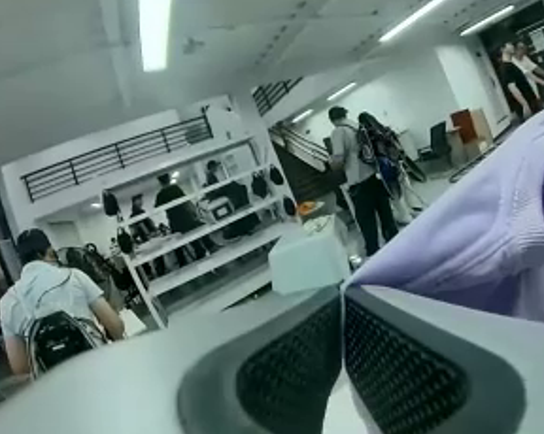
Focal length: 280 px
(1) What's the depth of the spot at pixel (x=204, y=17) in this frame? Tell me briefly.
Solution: Somewhere near 219 cm.
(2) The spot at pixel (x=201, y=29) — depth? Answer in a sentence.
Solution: It's roughly 236 cm from the lens.
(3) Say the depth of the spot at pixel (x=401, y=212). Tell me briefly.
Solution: 339 cm from the camera.
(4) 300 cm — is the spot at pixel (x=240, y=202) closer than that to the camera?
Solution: no
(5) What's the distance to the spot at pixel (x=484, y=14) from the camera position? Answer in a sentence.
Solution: That's 345 cm.
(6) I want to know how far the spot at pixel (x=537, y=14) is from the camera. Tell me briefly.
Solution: 308 cm from the camera.
